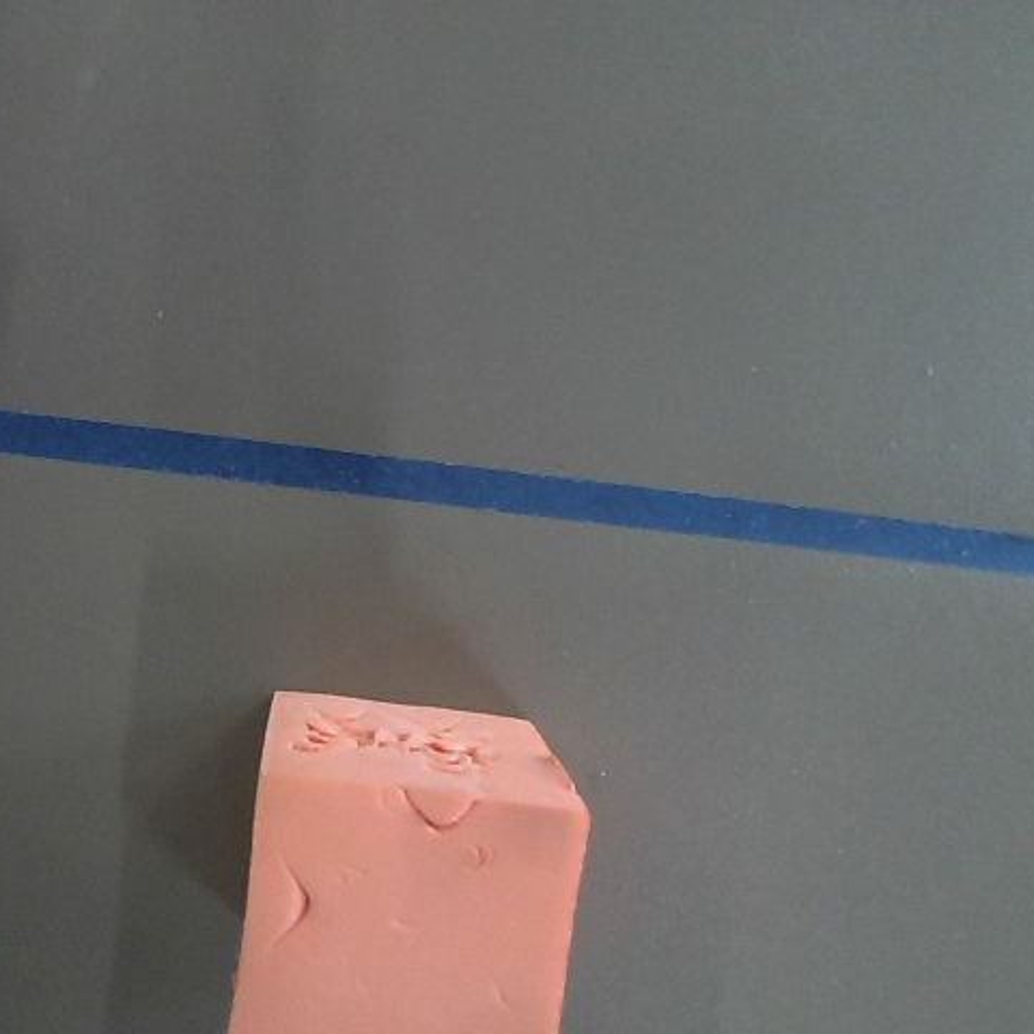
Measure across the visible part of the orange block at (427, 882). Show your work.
True size ~ 6.0 cm
Edges: (253, 861), (576, 900)
Size in the image = sqrt((576 - 253)**2 + (900 - 861)**2) = 325 px
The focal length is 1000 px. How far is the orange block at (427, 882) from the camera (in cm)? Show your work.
Distance from the camera = focal length * true size / size in the image = 1000 * 6.0 / 325 = 18.5 cm
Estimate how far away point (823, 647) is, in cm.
24.5
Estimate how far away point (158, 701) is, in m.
0.236
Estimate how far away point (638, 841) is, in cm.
24.6
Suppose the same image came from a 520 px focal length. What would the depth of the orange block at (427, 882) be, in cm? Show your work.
Distance from the camera = focal length * true size / size in the image = 520 * 6.0 / 325 = 9.6 cm
